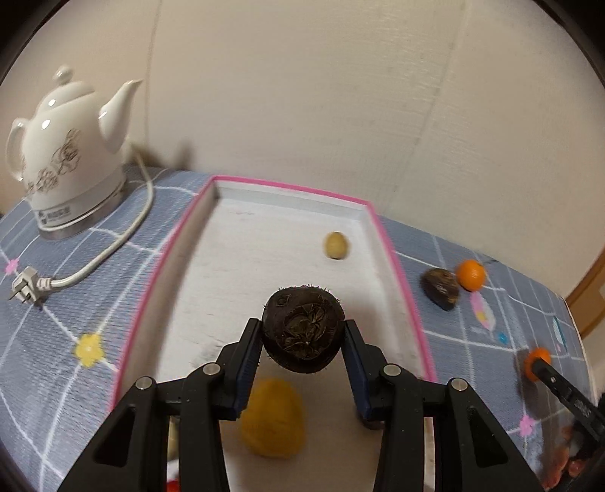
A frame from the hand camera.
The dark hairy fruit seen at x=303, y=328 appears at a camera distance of 10cm.
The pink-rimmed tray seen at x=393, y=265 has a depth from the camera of 20cm.
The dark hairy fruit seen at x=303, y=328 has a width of 4cm.
